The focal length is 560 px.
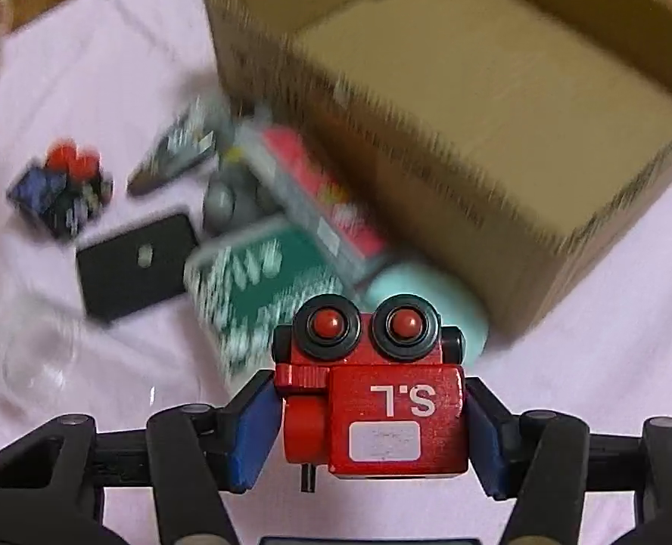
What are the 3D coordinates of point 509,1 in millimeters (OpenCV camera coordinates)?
(134, -213, 391)

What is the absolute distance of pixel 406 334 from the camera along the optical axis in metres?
0.133

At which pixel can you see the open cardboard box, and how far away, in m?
[480,71], 0.342 m

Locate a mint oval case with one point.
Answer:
(435, 298)

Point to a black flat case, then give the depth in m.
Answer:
(136, 264), 0.277 m

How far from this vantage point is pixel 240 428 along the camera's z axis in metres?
0.106

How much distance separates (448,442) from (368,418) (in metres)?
0.019

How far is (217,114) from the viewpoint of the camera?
0.326 meters

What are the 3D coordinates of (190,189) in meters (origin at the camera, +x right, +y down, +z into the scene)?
(-0.083, -0.047, 0.312)

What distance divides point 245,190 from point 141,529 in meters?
0.164

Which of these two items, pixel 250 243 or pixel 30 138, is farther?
pixel 30 138

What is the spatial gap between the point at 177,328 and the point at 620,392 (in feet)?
0.708

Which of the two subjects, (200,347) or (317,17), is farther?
(317,17)

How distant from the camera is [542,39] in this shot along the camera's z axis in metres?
0.364

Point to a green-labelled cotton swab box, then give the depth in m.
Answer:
[261,290], 0.230 m

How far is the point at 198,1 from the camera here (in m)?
0.414

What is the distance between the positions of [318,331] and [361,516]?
123mm

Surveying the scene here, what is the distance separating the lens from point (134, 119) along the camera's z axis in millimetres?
344

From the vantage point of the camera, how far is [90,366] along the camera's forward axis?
256mm

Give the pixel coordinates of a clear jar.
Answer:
(34, 358)

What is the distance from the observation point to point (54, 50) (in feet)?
1.289

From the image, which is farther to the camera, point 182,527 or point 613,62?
point 613,62
